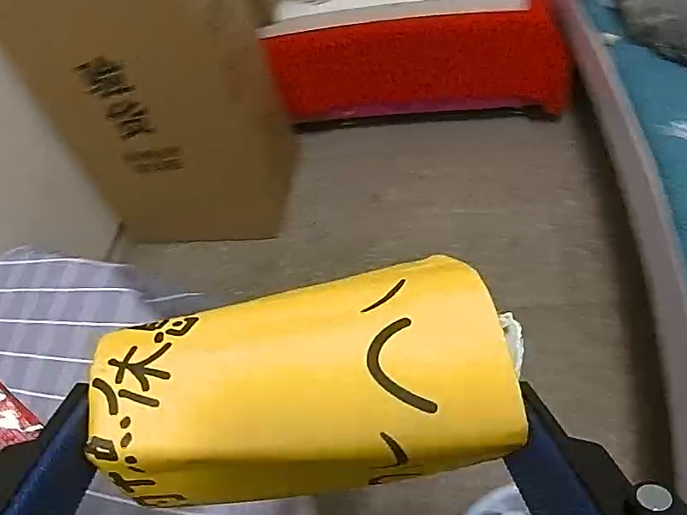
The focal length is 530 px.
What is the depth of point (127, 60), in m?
0.965
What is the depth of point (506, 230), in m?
1.191
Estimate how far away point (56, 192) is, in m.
1.185
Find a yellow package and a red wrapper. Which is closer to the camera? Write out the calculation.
Yellow package: at (374, 377), depth: about 9.7 cm
Red wrapper: at (12, 423), depth: about 15.0 cm
Compare the depths: 9.7 < 15.0
Closer to the camera: yellow package
